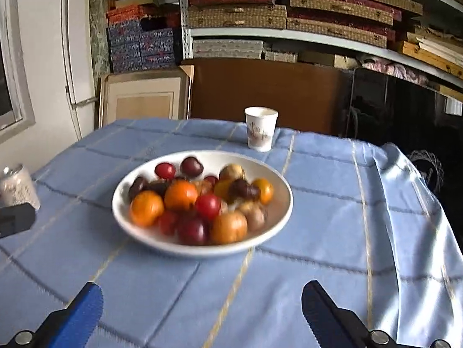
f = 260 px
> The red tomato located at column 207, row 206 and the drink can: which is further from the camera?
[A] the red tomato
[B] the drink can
B
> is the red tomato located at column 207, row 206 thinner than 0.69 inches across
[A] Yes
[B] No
B
